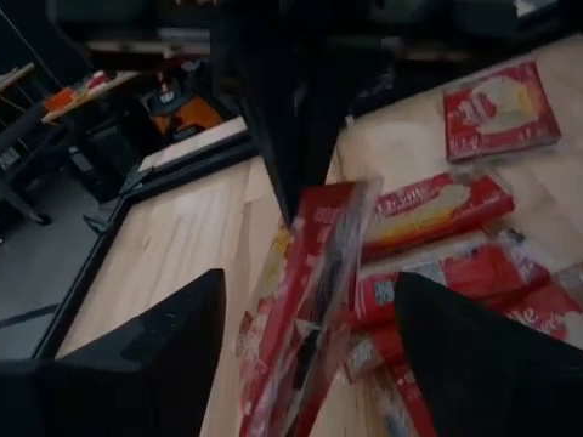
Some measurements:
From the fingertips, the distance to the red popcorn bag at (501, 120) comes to 399 millimeters.
